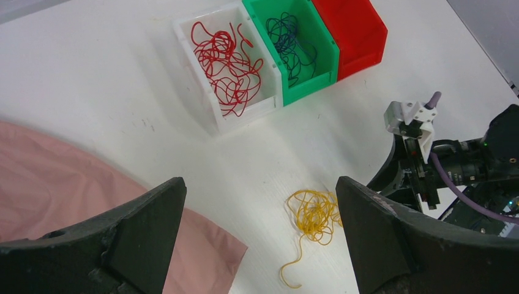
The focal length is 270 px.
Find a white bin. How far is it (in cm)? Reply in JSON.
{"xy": [227, 13], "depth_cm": 41.8}
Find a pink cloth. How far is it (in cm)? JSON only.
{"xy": [62, 187], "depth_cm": 35.9}
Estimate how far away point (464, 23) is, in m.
0.67
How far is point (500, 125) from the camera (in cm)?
26.5
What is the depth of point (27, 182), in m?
0.35
